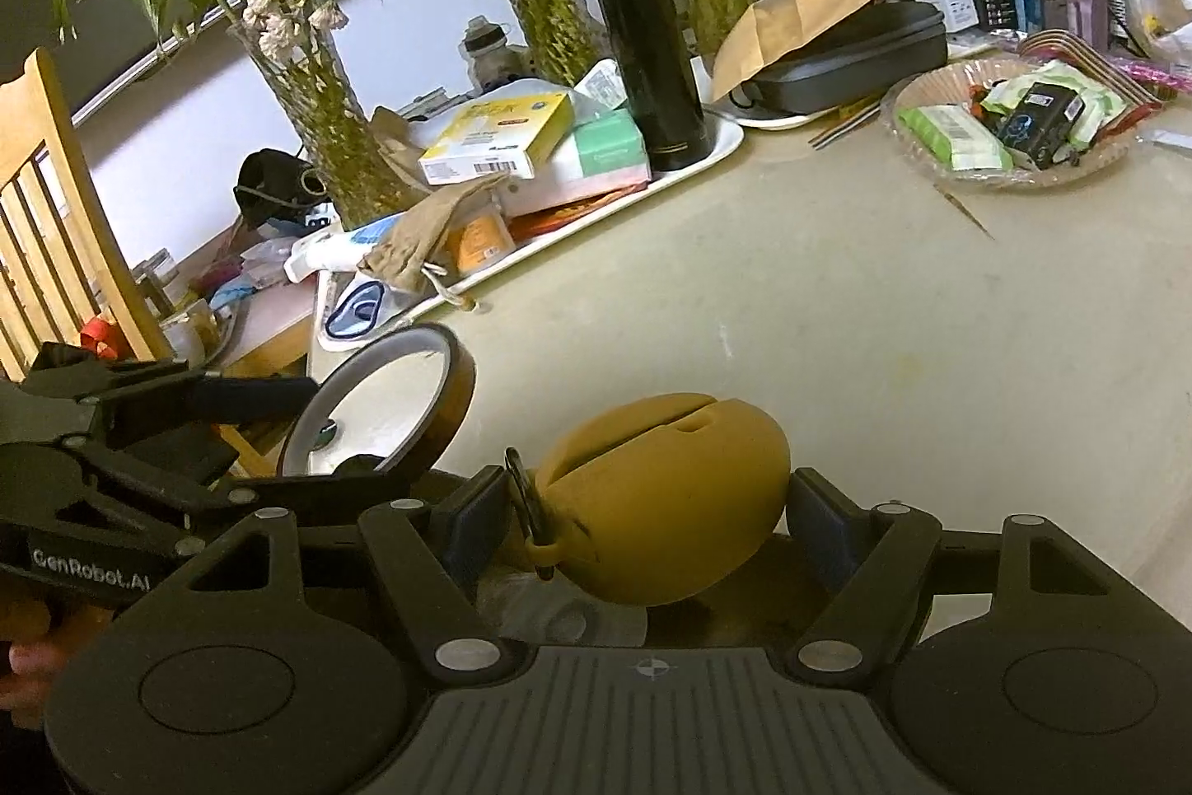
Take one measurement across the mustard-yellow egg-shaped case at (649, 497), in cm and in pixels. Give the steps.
Real span ≈ 4.7 cm
Edge pixels: (631, 606), (668, 394)
Apparent span = √((668 − 631)² + (606 − 394)²) = 215 px
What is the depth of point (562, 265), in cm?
49.5
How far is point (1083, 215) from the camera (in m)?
0.357
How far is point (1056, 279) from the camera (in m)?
0.324
